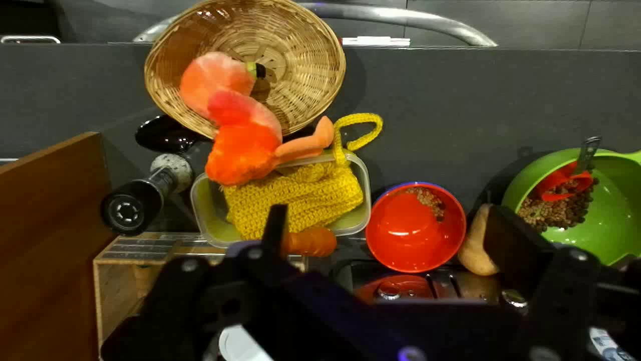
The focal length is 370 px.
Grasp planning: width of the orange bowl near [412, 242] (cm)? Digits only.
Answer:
13.7
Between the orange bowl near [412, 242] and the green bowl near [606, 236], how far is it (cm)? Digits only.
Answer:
26.5
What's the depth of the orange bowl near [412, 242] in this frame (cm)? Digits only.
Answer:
56.3
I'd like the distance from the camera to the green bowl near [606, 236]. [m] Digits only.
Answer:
0.517
